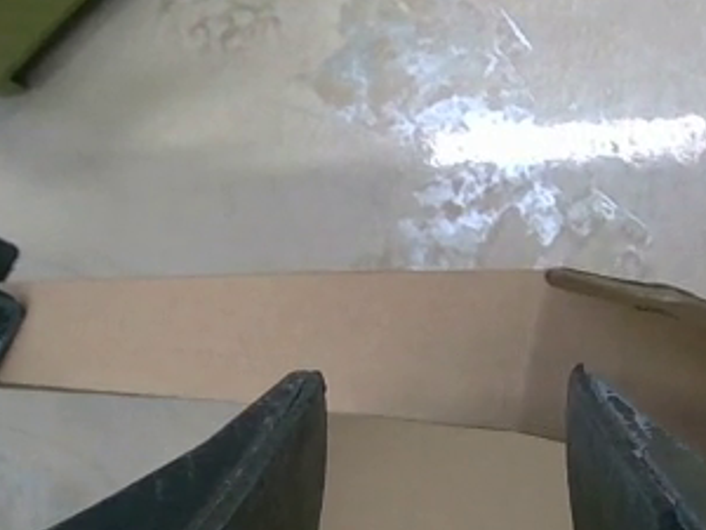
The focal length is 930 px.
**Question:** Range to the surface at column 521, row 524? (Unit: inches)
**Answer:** 12.6in

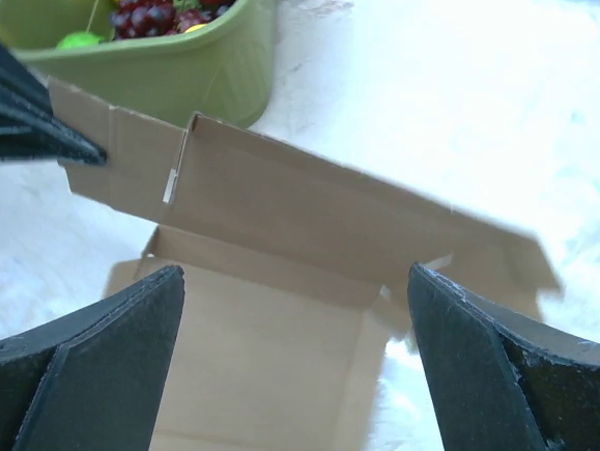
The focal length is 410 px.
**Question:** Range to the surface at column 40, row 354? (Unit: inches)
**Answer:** 2.7in

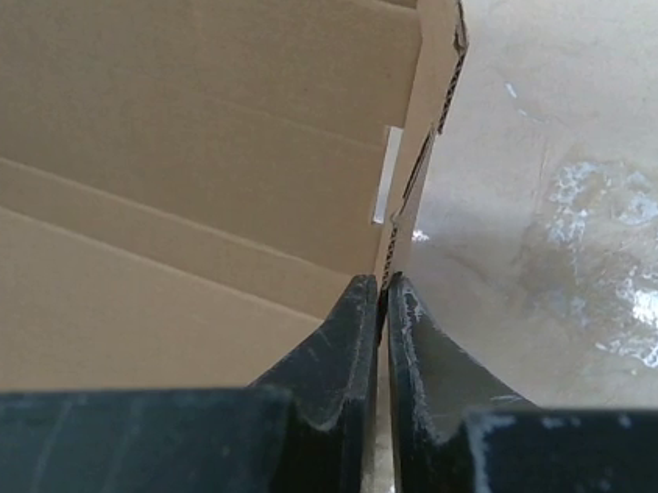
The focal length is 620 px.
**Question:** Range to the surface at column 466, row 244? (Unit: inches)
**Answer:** 11.5in

